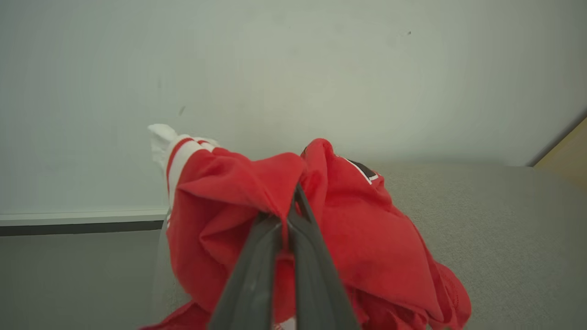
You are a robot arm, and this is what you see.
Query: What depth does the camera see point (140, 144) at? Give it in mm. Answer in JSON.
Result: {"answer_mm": 391}
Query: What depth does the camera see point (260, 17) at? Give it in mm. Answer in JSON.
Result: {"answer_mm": 297}
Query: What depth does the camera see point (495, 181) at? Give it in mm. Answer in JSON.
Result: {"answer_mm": 379}
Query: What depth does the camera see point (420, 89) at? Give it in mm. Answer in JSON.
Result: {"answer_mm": 419}
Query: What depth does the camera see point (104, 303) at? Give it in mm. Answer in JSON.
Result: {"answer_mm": 403}
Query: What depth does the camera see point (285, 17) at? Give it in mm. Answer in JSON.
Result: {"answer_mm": 304}
